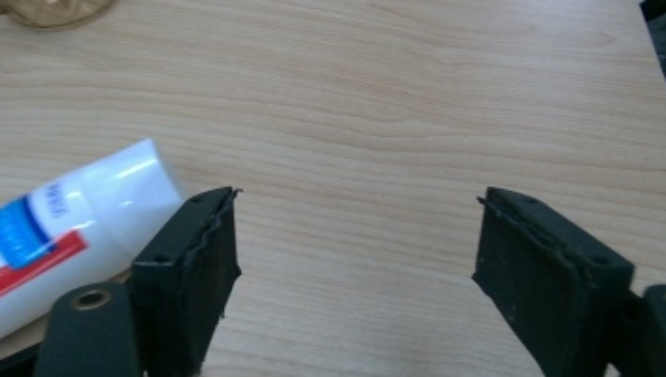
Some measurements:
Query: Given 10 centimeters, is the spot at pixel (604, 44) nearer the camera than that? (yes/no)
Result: No
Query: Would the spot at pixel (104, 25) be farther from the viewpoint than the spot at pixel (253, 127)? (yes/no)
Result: Yes
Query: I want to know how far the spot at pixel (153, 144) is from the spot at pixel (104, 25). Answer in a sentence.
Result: I get 15.6 centimeters.
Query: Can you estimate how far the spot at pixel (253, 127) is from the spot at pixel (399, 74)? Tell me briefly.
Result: ~8.4 centimeters
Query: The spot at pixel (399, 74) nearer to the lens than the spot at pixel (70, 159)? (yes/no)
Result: No
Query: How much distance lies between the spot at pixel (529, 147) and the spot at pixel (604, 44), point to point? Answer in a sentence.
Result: It comes to 10.1 centimeters.
